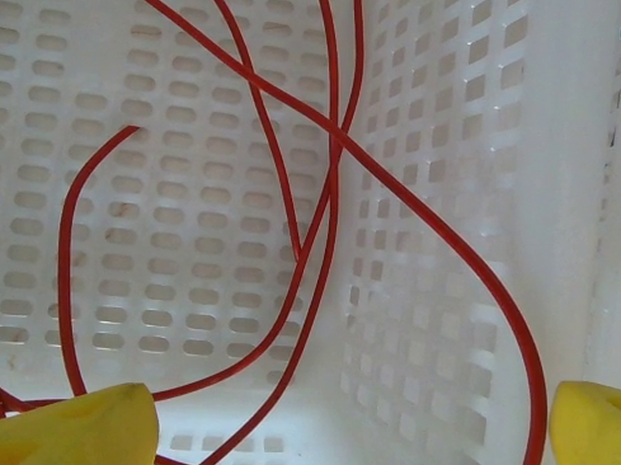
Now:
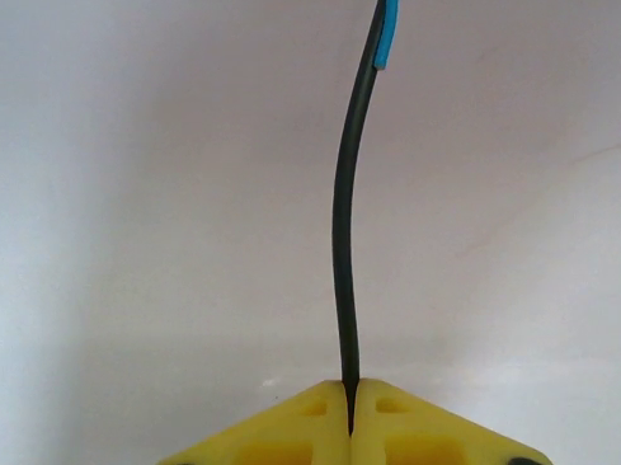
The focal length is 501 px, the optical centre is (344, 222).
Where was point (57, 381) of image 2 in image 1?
out of view
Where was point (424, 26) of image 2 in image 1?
out of view
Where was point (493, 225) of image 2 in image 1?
out of view
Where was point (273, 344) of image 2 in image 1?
out of view
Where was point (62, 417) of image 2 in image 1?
out of view
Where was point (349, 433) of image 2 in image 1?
on the gripper
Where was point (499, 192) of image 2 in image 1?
out of view
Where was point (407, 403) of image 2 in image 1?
on the gripper
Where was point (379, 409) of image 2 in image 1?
on the gripper
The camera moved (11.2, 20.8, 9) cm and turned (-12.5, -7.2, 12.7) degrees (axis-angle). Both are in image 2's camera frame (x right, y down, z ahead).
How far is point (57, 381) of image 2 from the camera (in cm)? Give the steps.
Same point in image 1: out of view, so can't triangulate
Depth by eye ≈ 15.8 cm
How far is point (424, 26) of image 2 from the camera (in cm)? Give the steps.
Same point in image 1: out of view, so can't triangulate
Depth by eye ≈ 14.7 cm
